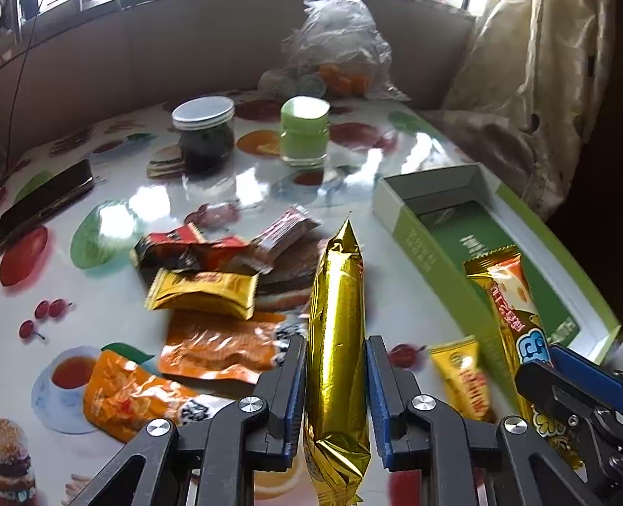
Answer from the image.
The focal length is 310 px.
[request] Please tell me the depth of the spot at pixel (310, 123) as seen from the camera.
[reply] 28.8 centimetres, roughly.
[request] Given the curtain at (534, 59) and the small yellow packet at (464, 377), return the one closer to the camera.
[reply] Should be the small yellow packet.
[request] The white lid at (203, 109) is it farther from camera than the long gold snack bar at (338, 332)?
[reply] yes
[request] Please tell me the depth of the green jar at (304, 131) as seen from the camera.
[reply] 29.5 centimetres, roughly.
[request] What is the depth value of the spot at pixel (189, 345)?
[reply] About 18.4 centimetres.
[request] Say the depth of the spot at pixel (309, 116).
[reply] Close to 28.5 centimetres.
[request] I'd like the distance from the camera to the spot at pixel (478, 445).
[reply] Its depth is about 5.8 centimetres.
